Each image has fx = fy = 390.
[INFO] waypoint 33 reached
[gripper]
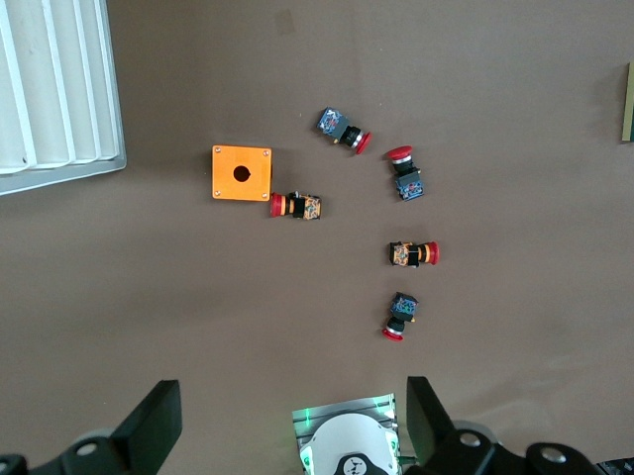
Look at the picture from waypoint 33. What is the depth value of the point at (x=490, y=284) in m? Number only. 0.672
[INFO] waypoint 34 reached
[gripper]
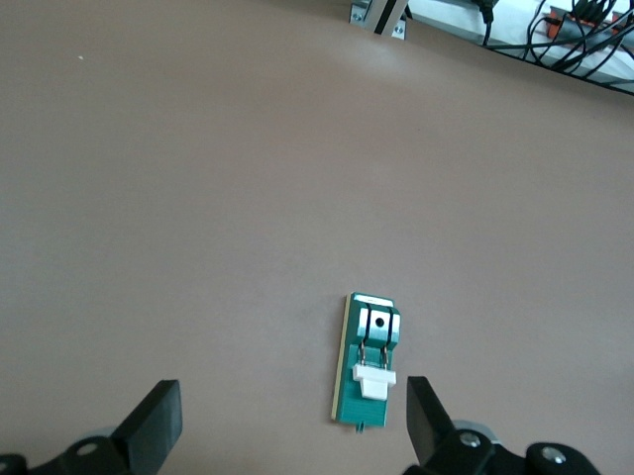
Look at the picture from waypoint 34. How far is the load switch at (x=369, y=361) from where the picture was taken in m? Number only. 0.346
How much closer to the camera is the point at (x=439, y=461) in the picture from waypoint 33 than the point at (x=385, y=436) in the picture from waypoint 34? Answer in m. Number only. 0.268
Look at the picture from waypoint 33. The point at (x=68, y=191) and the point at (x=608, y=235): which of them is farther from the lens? point at (x=608, y=235)
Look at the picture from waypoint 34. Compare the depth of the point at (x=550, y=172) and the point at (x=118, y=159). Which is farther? point at (x=550, y=172)
